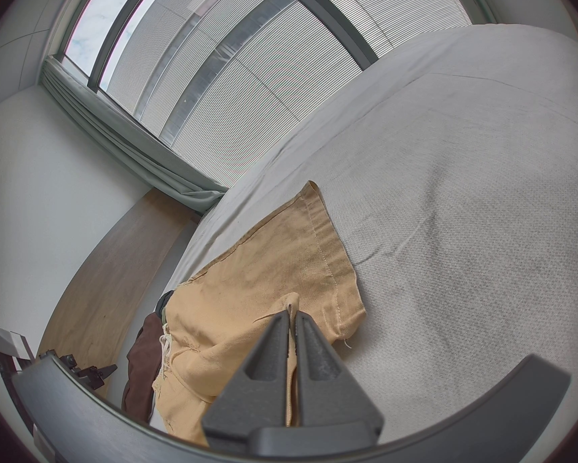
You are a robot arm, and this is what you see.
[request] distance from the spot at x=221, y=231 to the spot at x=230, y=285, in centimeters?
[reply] 32.0
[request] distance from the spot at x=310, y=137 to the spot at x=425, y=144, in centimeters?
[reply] 39.7
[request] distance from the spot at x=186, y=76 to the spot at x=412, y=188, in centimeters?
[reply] 133.4
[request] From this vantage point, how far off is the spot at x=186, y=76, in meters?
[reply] 0.746
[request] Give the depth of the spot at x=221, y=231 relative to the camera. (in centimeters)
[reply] 55.7
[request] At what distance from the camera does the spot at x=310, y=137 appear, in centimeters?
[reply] 48.1
